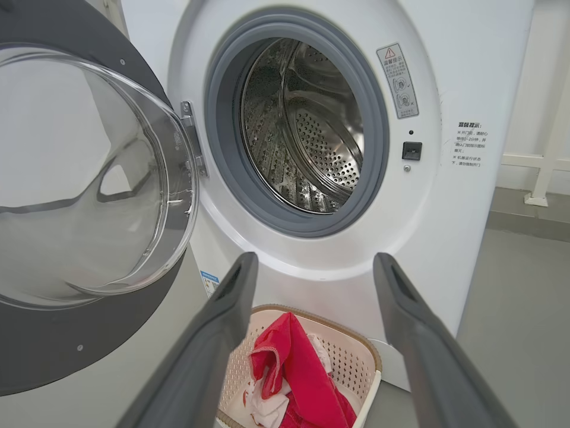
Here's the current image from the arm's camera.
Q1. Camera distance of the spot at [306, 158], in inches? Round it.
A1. approx. 34 inches

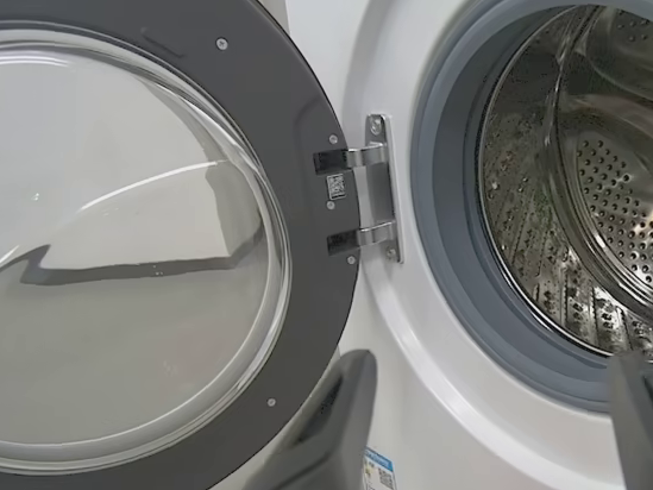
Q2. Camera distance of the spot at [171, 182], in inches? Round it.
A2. approx. 19 inches

